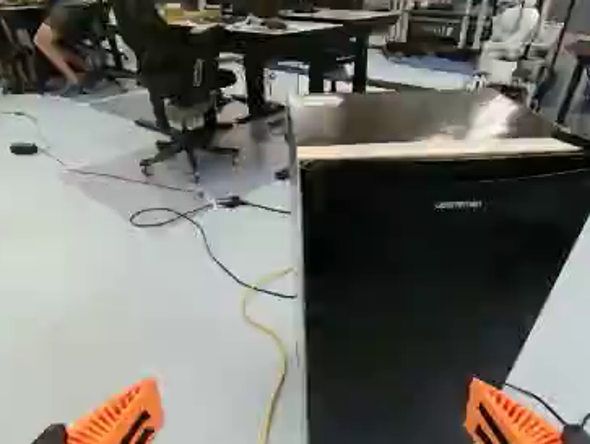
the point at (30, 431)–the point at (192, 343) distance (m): 0.51
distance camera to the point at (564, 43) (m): 3.10
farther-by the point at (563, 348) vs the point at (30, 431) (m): 0.23
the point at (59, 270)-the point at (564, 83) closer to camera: point at (59, 270)
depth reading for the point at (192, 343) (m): 1.31
